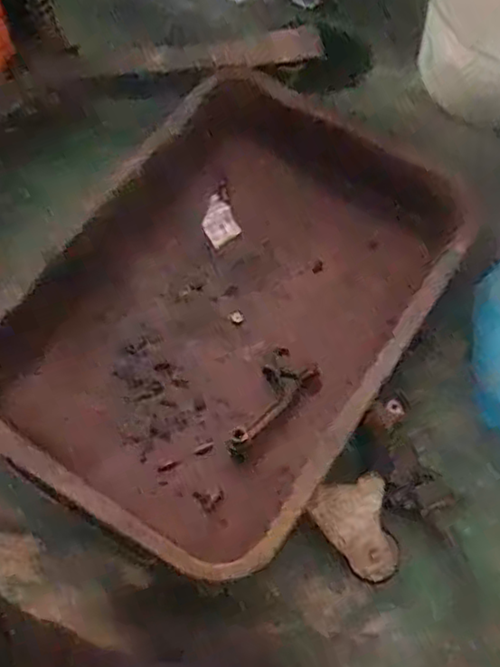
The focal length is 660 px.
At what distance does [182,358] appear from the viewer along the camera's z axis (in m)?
0.87

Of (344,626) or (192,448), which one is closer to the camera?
(344,626)

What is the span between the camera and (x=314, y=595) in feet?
2.41

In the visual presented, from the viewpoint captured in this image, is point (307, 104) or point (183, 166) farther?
point (307, 104)

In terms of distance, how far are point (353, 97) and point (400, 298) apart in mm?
418

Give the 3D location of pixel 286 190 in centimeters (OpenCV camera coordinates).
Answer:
(5.3, -20.7, 98.9)

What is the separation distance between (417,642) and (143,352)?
1.567ft

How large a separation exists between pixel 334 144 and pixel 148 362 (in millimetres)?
394

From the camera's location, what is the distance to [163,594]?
2.388ft

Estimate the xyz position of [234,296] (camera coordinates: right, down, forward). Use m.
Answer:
(-0.022, -0.051, 0.941)

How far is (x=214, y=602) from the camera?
0.73 m

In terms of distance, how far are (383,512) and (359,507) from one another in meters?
0.03

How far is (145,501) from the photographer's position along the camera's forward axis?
786 millimetres

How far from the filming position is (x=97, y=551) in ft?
2.37

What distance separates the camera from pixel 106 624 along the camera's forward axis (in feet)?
2.35

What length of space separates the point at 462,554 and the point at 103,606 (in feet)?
1.36

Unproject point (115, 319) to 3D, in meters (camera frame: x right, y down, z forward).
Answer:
(-0.181, -0.017, 0.894)

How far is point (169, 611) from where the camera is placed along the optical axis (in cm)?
72.6

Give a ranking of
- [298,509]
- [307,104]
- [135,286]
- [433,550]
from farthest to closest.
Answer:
[307,104]
[135,286]
[433,550]
[298,509]

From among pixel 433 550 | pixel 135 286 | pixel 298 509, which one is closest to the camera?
pixel 298 509

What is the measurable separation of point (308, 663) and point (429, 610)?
0.486ft

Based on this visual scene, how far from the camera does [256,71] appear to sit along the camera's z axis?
3.135 ft

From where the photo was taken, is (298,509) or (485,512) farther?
(485,512)
